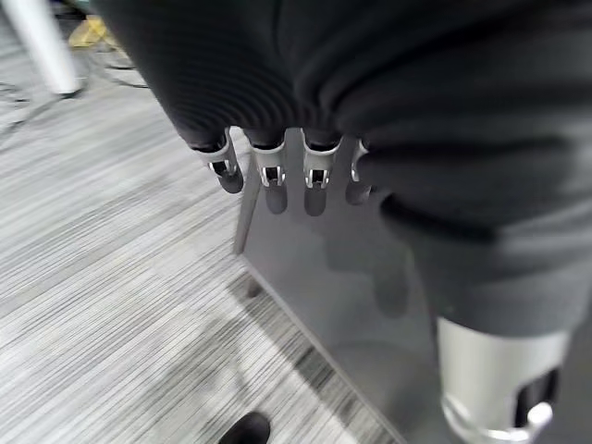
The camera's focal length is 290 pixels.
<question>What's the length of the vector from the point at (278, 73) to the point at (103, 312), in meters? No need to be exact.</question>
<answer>0.68 m.</answer>
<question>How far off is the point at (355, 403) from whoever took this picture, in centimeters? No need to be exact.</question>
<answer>62 cm.</answer>
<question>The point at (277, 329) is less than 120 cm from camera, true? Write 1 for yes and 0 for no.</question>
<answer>1</answer>
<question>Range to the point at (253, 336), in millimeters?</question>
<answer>618 mm.</answer>
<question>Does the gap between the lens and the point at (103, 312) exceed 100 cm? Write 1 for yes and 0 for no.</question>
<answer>0</answer>
